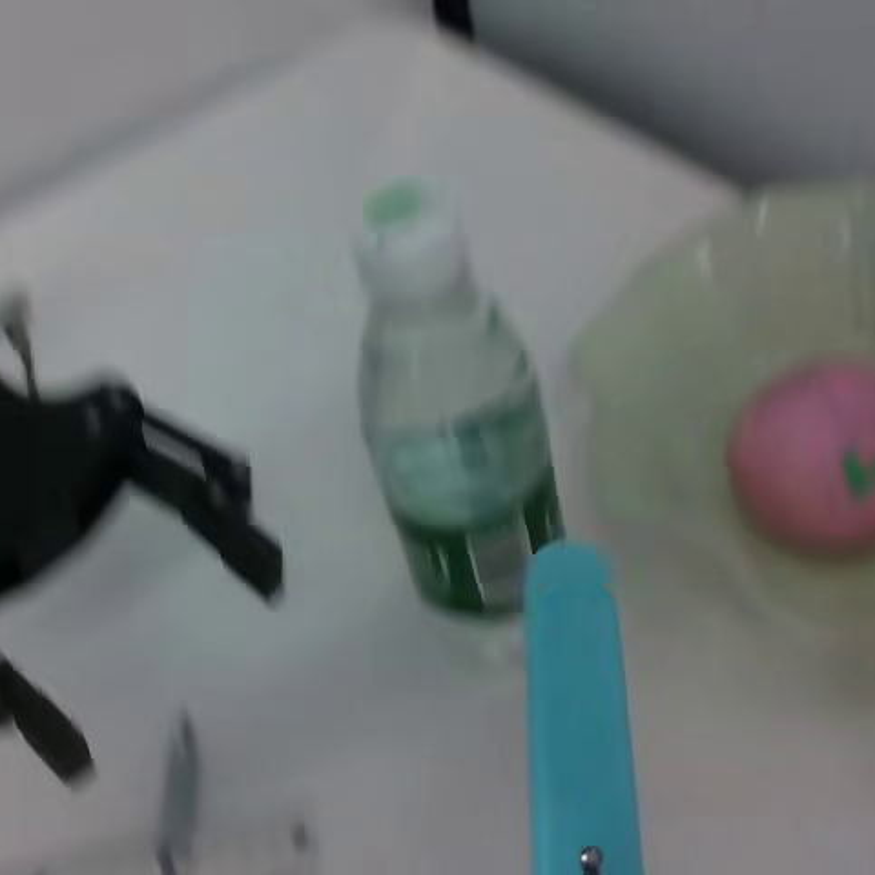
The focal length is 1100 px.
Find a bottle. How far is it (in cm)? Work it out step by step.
Location: (452, 411)
Edge pixels: (362, 418), (536, 381)
Span in pixels = √((536 - 362)² + (418 - 381)²) = 178 px
Real span ≈ 5.6 cm
Distance from the camera = focal length × real span / span in pixels = 1100 × 5.6 / 178 = 34.6 cm
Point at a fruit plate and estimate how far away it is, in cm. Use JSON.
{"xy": [775, 287], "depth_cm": 46.8}
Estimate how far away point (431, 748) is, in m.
0.396
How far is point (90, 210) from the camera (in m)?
0.722
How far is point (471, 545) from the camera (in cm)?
36.4
